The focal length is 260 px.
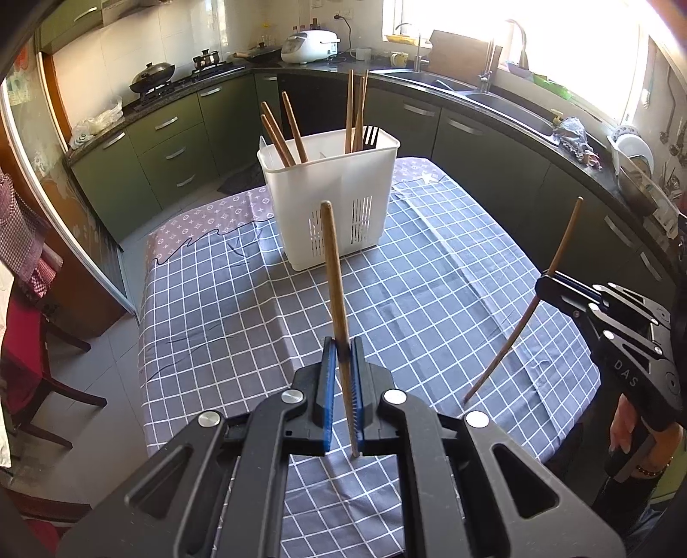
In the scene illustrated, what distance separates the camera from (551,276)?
14.2 cm

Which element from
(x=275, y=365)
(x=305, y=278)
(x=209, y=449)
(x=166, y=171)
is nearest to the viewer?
(x=209, y=449)

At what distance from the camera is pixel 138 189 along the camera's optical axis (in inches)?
47.37

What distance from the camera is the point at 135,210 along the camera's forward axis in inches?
49.86

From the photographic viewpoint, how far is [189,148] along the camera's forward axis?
130.6 centimetres

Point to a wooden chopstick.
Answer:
(336, 309)

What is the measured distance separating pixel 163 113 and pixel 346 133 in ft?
4.861

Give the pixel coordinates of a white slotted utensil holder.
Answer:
(334, 198)

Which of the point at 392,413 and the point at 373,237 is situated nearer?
the point at 392,413

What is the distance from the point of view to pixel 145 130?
1000mm

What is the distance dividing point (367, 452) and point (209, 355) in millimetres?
269

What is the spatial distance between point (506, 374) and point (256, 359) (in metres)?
0.295

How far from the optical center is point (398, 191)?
45.0 centimetres

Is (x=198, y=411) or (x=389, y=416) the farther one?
(x=198, y=411)

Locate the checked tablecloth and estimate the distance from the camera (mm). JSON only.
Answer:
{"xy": [451, 292], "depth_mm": 327}

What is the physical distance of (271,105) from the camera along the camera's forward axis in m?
1.348

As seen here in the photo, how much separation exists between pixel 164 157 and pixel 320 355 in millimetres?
1634

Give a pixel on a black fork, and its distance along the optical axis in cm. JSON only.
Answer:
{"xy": [369, 136], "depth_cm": 27.8}

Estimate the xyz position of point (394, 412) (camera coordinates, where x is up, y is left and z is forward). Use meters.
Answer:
(-0.041, -0.016, 0.073)

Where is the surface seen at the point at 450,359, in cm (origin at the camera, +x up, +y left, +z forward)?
(-8.9, -12.4, 27.5)

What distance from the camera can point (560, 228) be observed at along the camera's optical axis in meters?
0.617
